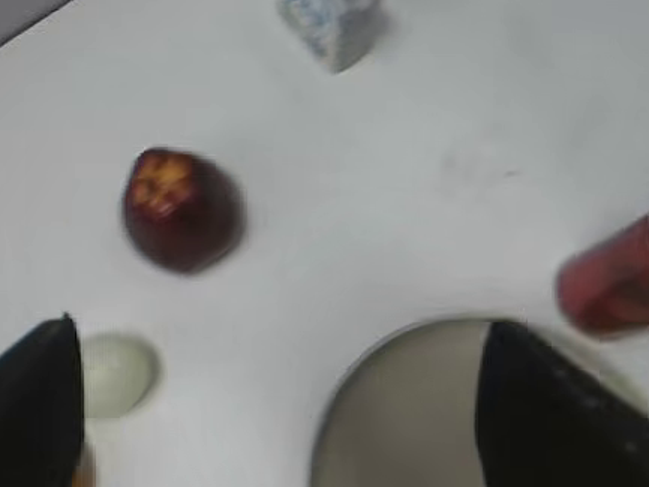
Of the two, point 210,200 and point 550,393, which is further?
point 210,200

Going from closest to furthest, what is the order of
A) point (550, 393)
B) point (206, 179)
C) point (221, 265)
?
1. point (550, 393)
2. point (206, 179)
3. point (221, 265)

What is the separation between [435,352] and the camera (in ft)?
1.486

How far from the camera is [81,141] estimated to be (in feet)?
1.585

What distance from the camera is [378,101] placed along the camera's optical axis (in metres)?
0.502

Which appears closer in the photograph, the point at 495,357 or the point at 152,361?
the point at 495,357

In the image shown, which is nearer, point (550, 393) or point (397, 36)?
point (550, 393)

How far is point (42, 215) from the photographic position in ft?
1.540

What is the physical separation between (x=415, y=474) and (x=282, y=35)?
0.978 ft

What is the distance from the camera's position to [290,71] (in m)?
0.504

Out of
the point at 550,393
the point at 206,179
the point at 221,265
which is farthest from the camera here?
the point at 221,265

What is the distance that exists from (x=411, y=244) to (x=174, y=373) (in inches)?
6.64

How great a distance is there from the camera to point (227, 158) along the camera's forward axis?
0.486 metres

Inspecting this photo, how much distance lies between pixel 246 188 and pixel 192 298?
0.264 ft

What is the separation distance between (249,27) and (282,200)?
0.131m

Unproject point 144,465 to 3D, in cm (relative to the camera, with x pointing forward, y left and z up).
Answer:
(43.7, 10.5, -12.9)

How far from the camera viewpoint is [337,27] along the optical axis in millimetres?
444

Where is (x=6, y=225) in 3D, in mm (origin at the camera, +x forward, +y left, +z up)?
(467, 206, 11)

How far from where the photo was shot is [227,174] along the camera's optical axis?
483 millimetres

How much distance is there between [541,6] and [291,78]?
18.6 cm

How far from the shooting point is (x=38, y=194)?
0.473m

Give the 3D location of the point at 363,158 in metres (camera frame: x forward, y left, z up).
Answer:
(0.491, -0.026, 0.057)

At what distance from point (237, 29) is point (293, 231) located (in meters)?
0.154
